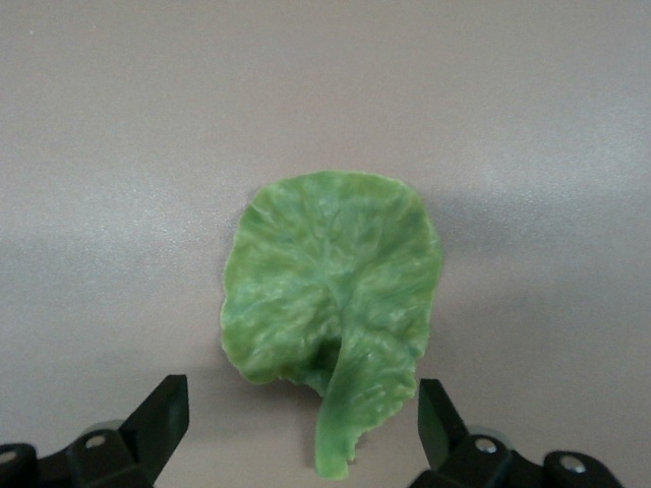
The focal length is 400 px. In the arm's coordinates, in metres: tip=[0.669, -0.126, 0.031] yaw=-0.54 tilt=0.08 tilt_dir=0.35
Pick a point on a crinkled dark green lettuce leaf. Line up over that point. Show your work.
Crinkled dark green lettuce leaf: pixel (333, 266)
Going straight down, the gripper lands at: (304, 372)
Error right in the image ≈ 0.015 m
Error up in the image ≈ 0.052 m
Image right, in the arm's axes = (cos(yaw), sin(yaw)) = (cos(-0.54), sin(-0.54)) = (0.858, -0.514)
Image up, in the arm's axes = (-sin(yaw), cos(yaw)) = (0.514, 0.858)
Move = error right * image right + error up * image up = 0.015 * (0.858, -0.514) + 0.052 * (0.514, 0.858) = (0.040, 0.037) m
New position = tip + move = (0.669, -0.126) + (0.040, 0.037) = (0.709, -0.089) m
Length of the move = sqrt(0.040^2 + 0.037^2) = 0.054 m
Already lined up (within 0.02 m)? 0.054 >= 0.02, so no
